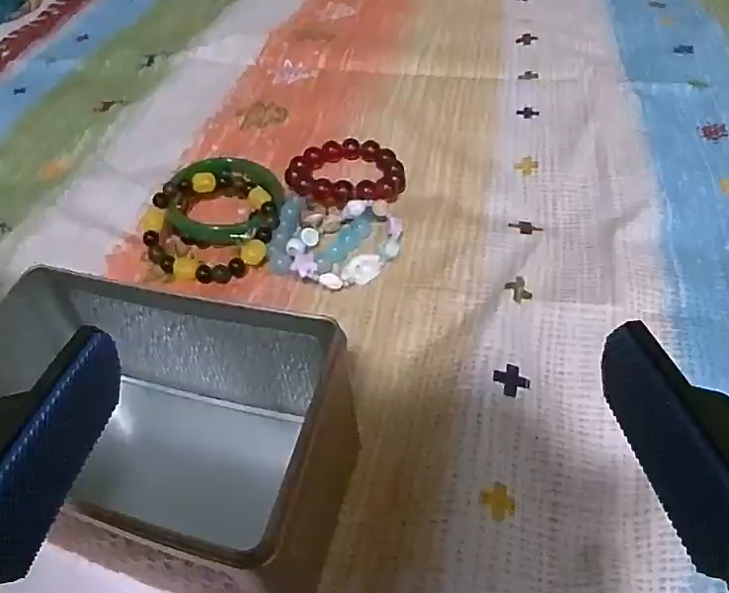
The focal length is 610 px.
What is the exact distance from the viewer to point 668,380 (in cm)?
9.0

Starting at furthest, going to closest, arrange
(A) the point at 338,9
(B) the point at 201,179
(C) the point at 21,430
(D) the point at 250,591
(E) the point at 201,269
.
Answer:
(A) the point at 338,9, (B) the point at 201,179, (E) the point at 201,269, (D) the point at 250,591, (C) the point at 21,430

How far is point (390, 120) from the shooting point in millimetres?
414

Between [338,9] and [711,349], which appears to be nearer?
[711,349]

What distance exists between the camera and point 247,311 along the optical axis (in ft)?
0.716

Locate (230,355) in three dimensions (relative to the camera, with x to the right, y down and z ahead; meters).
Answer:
(-0.053, 0.024, 0.237)

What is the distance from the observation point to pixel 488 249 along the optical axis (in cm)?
32.1

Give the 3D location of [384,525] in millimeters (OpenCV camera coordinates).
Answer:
(7, 89, 223)

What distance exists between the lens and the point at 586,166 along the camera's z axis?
36.0 centimetres

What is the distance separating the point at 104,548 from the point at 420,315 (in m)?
0.179

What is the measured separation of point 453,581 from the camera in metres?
0.200

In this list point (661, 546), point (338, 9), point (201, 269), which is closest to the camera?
point (661, 546)

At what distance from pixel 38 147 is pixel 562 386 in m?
0.411

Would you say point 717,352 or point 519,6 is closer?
point 717,352

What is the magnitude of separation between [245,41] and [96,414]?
1.607 feet

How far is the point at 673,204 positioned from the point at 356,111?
229 mm

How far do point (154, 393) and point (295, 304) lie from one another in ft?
0.281

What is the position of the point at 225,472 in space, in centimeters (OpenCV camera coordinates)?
(-5.7, 7.5, 24.3)

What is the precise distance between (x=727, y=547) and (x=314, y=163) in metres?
0.346

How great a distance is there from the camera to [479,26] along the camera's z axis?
0.506 m

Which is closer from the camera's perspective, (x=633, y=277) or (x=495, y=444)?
(x=495, y=444)

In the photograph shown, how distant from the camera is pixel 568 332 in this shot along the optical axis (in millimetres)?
276

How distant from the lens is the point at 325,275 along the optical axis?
0.314m
